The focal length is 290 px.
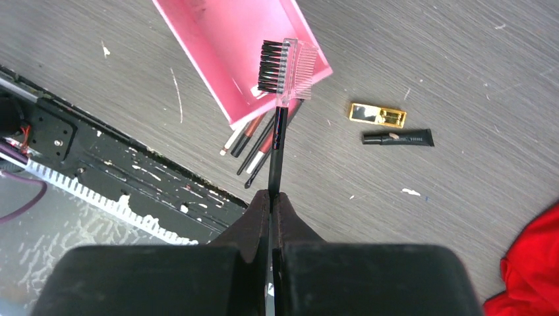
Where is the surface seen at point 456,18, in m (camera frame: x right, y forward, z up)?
(0.234, 0.366, 0.187)

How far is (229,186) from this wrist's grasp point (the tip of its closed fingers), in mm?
315

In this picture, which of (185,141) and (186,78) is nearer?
(186,78)

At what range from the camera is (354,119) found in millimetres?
391

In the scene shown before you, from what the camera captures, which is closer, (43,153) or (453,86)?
(453,86)

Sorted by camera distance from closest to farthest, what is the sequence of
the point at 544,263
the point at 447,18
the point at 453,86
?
1. the point at 447,18
2. the point at 453,86
3. the point at 544,263

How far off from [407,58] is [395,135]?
0.345 feet

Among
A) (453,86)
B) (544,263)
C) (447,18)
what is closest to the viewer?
(447,18)

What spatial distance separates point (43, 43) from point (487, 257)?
76.1 centimetres

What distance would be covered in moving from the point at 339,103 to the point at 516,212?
329mm

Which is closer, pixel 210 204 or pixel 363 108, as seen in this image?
pixel 363 108

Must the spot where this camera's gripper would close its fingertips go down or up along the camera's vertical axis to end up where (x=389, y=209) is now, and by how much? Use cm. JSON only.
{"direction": "down", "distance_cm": 5.7}

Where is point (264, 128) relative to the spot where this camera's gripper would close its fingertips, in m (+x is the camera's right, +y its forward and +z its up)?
(-0.014, 0.274, 0.067)

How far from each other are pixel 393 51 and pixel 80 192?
1.747 ft

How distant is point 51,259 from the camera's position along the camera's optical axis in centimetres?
51.3

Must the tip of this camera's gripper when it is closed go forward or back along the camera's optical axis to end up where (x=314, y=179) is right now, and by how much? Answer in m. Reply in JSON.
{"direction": "forward", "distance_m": 0.294}

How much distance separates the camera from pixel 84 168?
0.454 meters

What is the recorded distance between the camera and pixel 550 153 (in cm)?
41.0

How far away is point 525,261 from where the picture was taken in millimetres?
436

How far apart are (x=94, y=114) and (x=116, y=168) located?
0.290ft

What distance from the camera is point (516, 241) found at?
0.448 metres

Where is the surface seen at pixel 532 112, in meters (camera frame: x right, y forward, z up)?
(0.359, 0.395, 0.068)

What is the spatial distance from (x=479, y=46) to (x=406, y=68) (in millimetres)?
96

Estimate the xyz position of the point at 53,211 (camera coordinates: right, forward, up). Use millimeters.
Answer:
(-383, 484, -86)

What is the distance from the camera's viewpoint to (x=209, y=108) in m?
0.421

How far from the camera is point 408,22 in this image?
0.371 meters

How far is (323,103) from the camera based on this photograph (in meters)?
0.408
